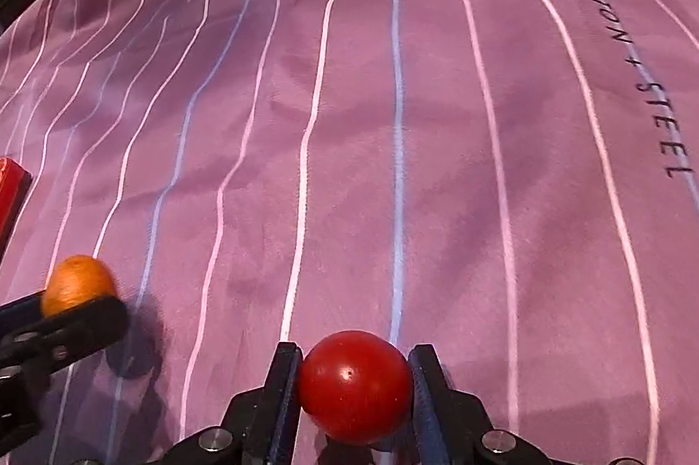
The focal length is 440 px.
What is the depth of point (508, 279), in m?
0.148
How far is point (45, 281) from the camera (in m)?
0.227
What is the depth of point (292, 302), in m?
0.172
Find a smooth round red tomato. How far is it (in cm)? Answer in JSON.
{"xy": [355, 386], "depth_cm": 10.1}
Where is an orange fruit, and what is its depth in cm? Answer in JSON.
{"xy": [78, 278], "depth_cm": 15.2}
